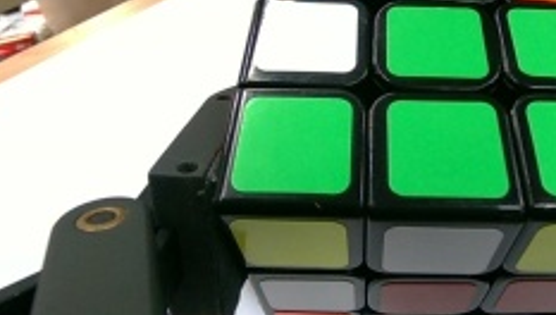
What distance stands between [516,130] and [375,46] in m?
0.026

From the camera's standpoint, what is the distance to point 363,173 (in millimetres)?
73

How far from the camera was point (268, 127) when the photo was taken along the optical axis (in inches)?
3.06

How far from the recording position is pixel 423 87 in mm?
78

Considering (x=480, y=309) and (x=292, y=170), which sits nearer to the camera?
(x=292, y=170)

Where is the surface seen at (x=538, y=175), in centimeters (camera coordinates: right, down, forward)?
(3.7, 0.3, 6.9)

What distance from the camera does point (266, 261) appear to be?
0.280 feet

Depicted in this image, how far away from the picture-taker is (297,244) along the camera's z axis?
0.080 metres

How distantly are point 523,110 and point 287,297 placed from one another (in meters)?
0.053

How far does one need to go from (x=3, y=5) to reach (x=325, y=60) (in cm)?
171.4

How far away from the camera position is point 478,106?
75 mm

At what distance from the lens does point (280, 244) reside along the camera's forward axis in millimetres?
80

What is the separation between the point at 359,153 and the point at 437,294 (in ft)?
0.111

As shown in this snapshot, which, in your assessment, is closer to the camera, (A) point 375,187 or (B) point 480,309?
(A) point 375,187

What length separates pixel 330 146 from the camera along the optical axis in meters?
0.075

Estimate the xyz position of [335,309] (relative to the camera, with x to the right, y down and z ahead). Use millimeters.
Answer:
(11, 28, 100)

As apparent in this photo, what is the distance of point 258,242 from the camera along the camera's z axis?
0.263ft

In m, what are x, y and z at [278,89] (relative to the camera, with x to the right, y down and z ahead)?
(0.000, -0.011, 0.081)

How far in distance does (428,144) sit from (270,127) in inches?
0.92
